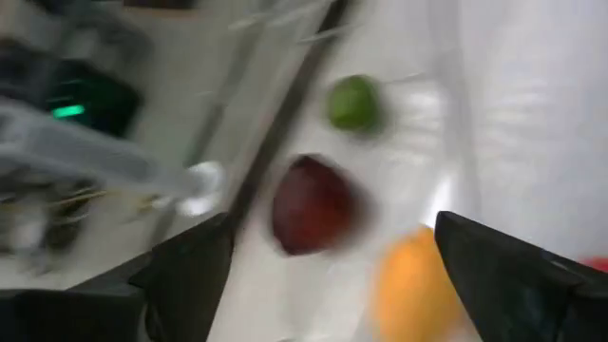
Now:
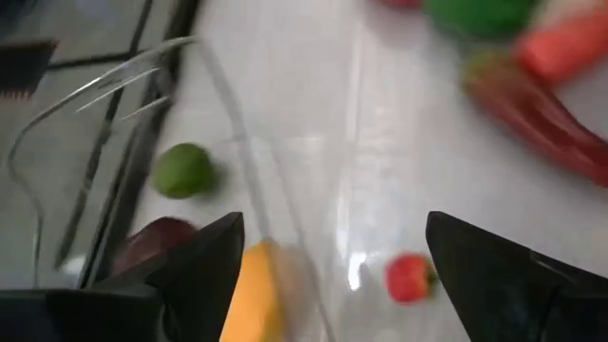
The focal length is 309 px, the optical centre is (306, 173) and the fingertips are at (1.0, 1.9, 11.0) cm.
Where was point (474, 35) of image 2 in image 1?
out of view
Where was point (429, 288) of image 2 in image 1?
out of view
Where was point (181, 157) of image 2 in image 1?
[350, 91]
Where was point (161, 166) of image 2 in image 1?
[332, 95]
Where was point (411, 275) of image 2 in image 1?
out of view
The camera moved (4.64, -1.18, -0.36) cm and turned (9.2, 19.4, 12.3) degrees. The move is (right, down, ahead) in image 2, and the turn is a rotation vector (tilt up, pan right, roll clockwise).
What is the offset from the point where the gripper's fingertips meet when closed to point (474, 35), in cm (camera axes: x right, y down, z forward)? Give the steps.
In image 1: out of view, so can't triangulate
Depth ≈ 23.3 cm
Right of the camera ≈ 12.8 cm
Down from the camera ≈ -10.6 cm
Offset = (right, down, depth) - fingertips = (12.8, -10.6, 23.3) - (1.0, 1.9, 11.0) = (11.8, -12.5, 12.3) cm
If I closed now, would that point be between the fingertips? no
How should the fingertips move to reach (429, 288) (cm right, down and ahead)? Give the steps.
In image 1: out of view, so can't triangulate
Depth ≈ 18.7 cm
Right of the camera = (x - centre x) × depth / focal length = (429 - 306) × 18.7 / 309 = 7.4 cm
Down from the camera = (y - centre y) × depth / focal length = (288 - 173) × 18.7 / 309 = 7.0 cm
Offset = (right, down, depth) - fingertips = (7.4, 7.0, 18.7) - (1.0, 1.9, 11.0) = (6.4, 5.1, 7.7) cm
If I closed now, would that point be between the fingertips? no
